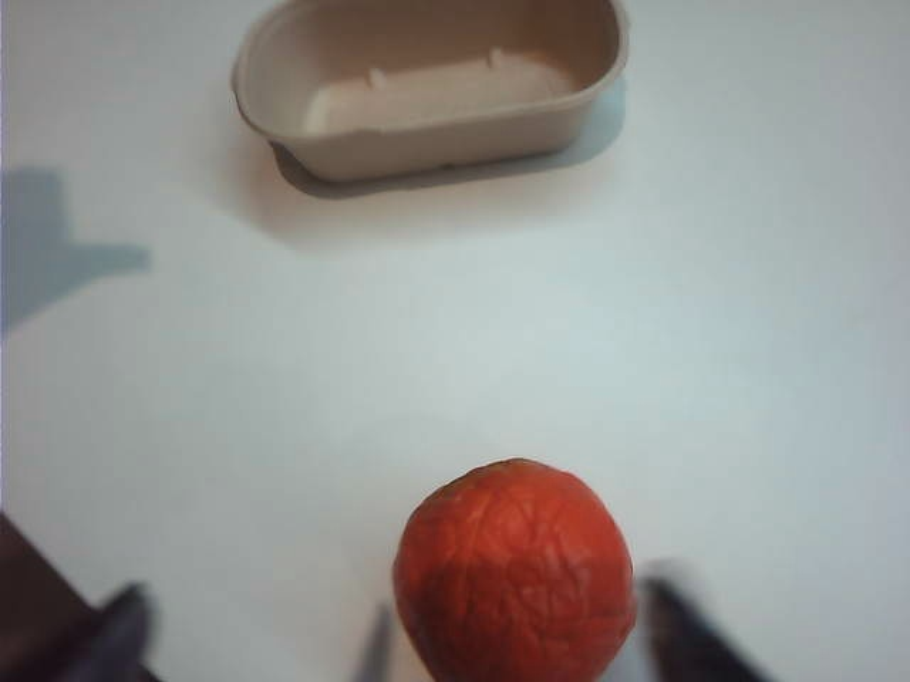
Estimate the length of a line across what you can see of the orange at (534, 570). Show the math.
Real size: about 7.1 cm
Opposite edges: (393, 570), (632, 570)
Size in pixels = 632 - 393 = 239 px
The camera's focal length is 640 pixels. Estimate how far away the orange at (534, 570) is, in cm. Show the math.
Distance = focal length * real size / size in pixels = 640 * 7.1 / 239 = 19.0 cm
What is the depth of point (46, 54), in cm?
42.9
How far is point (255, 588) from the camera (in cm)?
24.8
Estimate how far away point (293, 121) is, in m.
0.354
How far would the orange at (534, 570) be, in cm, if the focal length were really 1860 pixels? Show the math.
Distance = focal length * real size / size in pixels = 1860 * 7.1 / 239 = 55.3 cm
